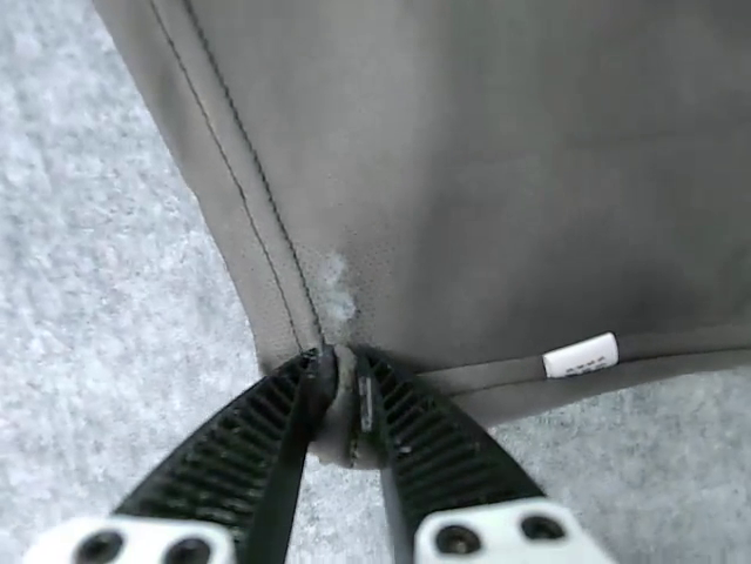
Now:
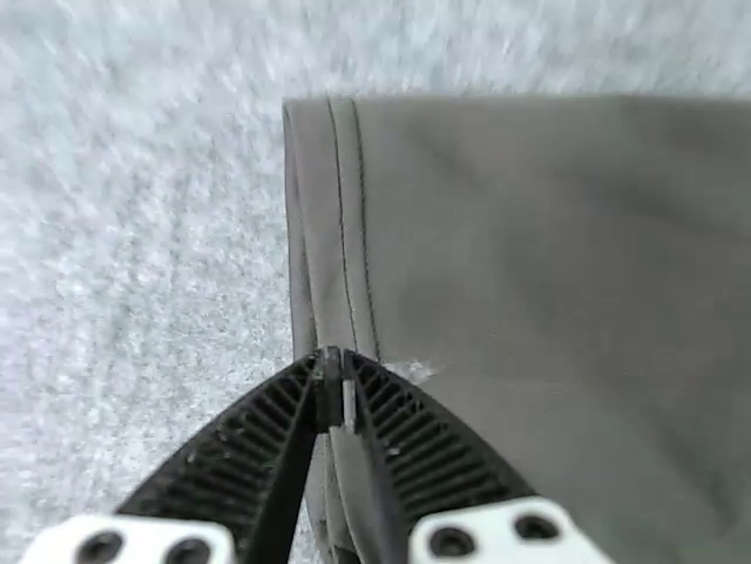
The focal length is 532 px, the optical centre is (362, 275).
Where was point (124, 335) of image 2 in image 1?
[27, 251]
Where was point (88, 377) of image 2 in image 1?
[12, 308]
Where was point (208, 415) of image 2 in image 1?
[155, 313]
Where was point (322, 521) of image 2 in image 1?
hidden
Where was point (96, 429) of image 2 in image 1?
[46, 359]
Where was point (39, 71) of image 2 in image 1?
out of view
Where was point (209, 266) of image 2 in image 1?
[80, 138]
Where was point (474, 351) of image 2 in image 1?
[435, 145]
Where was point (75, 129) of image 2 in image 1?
out of view
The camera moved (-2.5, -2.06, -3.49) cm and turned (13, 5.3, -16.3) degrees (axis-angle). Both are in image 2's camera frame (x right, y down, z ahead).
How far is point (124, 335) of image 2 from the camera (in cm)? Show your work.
Match in image 1: (27, 251)
Lens distortion: small
With the camera's turn undone = (27, 251) rotated by (-13, -5.3, 16.3) degrees = (-39, 267)
Parallax in x = -39 - 124 = -163 px
Pixels from centre = -39 - 362 = -401 px
Depth = (focal length * move right - pixels from centre * move ahead) / parallax = (532 * (-2.5) - (-401) * (-3.49)) / (-163) = (-1330 - 1399.49) / (-163) = -2729.49 / (-163) = 16.7 cm
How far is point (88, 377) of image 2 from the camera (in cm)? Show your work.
Match in image 1: (12, 308)
Lens distortion: small
With the camera's turn undone = (12, 308) rotated by (-13, -5.3, 16.3) degrees = (-83, 320)
Parallax in x = -83 - 88 = -171 px
Pixels from centre = -83 - 362 = -445 px
Depth = (focal length * move right - pixels from centre * move ahead) / parallax = (532 * (-2.5) - (-445) * (-3.49)) / (-171) = (-1330 - 1553.05) / (-171) = -2883.05 / (-171) = 16.9 cm
